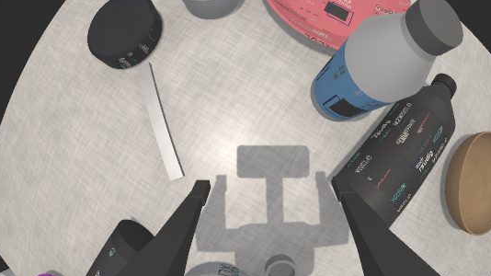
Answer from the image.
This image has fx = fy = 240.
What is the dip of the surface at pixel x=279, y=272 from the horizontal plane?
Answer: about 0 degrees
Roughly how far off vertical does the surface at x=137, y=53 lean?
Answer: about 1 degree
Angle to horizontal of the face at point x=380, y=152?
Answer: about 52 degrees
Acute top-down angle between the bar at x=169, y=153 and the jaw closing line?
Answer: about 71 degrees
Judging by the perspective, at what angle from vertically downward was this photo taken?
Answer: about 4 degrees
